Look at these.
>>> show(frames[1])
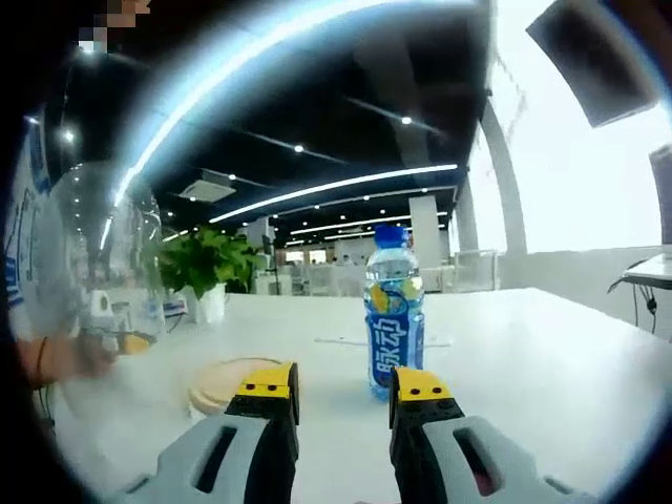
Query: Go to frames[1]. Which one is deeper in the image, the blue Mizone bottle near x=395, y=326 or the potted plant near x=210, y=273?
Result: The potted plant.
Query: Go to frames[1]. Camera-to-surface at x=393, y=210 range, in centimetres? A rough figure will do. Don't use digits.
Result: Five hundred thirty-four centimetres.
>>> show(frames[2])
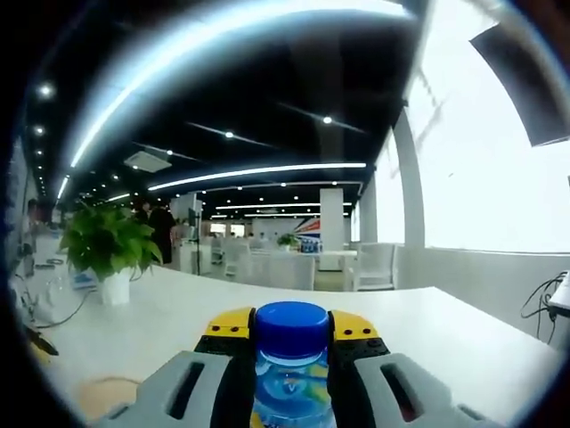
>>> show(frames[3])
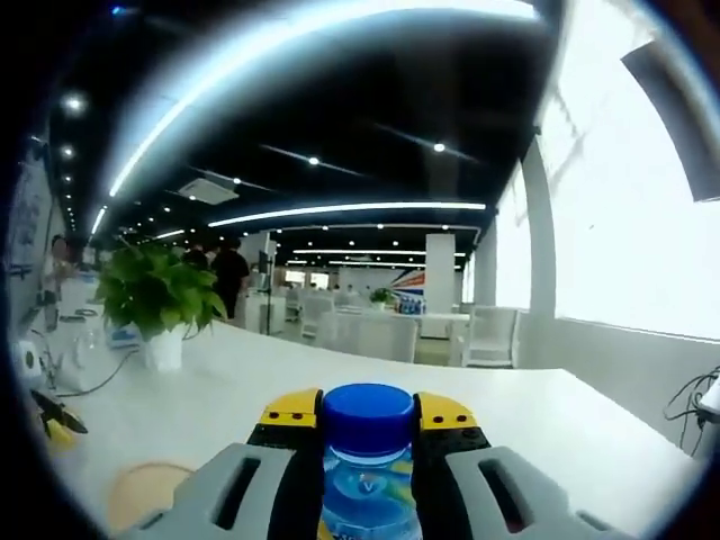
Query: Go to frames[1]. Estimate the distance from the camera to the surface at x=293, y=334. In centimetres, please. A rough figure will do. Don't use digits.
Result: Fifty-four centimetres.
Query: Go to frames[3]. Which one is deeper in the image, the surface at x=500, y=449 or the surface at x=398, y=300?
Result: The surface at x=398, y=300.
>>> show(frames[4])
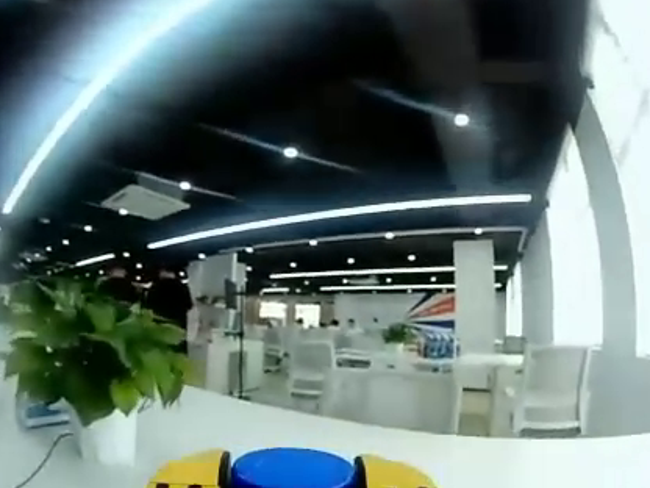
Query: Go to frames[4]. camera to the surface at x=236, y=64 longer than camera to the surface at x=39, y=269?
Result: No.
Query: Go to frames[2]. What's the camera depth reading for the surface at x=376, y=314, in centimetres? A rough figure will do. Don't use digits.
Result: Fifty-two centimetres.
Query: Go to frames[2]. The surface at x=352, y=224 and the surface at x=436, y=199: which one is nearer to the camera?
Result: The surface at x=436, y=199.
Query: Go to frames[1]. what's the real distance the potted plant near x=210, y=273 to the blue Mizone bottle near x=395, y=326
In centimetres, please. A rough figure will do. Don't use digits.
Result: Fifty-six centimetres.
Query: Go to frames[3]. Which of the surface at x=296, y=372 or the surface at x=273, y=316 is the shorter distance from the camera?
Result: The surface at x=296, y=372.
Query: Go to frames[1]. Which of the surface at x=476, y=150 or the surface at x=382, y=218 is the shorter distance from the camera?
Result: The surface at x=476, y=150.
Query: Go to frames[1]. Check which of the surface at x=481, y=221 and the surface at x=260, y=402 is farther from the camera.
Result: The surface at x=481, y=221.
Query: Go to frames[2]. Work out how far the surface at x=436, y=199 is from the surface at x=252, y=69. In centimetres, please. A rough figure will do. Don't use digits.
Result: Two hundred fifty centimetres.
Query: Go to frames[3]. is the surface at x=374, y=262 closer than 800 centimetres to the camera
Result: Yes.
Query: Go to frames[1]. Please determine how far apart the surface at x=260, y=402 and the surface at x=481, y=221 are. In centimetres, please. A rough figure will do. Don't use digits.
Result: Four hundred two centimetres.
